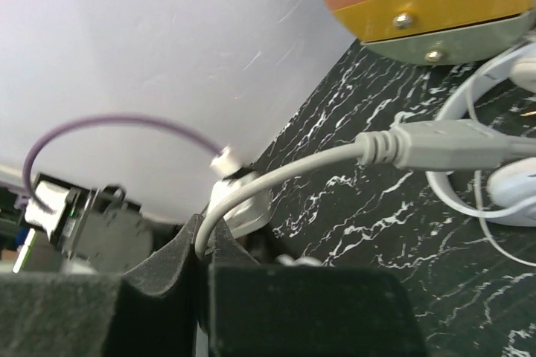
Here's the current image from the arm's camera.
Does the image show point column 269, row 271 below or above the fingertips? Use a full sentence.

Point column 269, row 271 appears below the fingertips in the image.

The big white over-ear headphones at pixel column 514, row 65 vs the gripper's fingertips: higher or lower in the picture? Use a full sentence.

The big white over-ear headphones at pixel column 514, row 65 is higher in the picture.

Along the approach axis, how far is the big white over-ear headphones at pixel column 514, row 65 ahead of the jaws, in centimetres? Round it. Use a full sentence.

Only counting the approach direction, the big white over-ear headphones at pixel column 514, row 65 is forward of the fingertip plane by 23 cm.

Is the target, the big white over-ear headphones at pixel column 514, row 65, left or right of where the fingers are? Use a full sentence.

To line up with the big white over-ear headphones at pixel column 514, row 65, the gripper must shift right.

